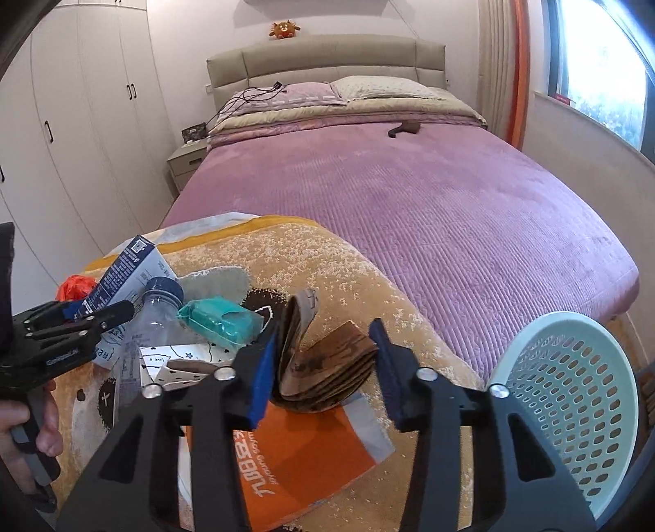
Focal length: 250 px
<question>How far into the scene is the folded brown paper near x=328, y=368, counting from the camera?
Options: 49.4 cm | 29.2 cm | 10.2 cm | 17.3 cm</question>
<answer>10.2 cm</answer>
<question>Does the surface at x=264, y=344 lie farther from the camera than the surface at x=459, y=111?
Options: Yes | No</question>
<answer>No</answer>
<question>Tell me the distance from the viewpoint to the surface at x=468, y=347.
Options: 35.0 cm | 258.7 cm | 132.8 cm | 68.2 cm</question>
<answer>35.0 cm</answer>
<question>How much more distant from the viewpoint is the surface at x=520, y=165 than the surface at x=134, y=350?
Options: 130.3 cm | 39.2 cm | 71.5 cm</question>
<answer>71.5 cm</answer>
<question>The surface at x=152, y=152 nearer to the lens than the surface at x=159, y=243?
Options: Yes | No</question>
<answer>No</answer>
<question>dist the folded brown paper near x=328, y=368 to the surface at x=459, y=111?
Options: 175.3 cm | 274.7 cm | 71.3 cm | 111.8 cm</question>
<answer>175.3 cm</answer>
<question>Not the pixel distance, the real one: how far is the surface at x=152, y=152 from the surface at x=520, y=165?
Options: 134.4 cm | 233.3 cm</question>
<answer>233.3 cm</answer>
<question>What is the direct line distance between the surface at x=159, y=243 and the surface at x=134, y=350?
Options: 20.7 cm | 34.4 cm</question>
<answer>20.7 cm</answer>
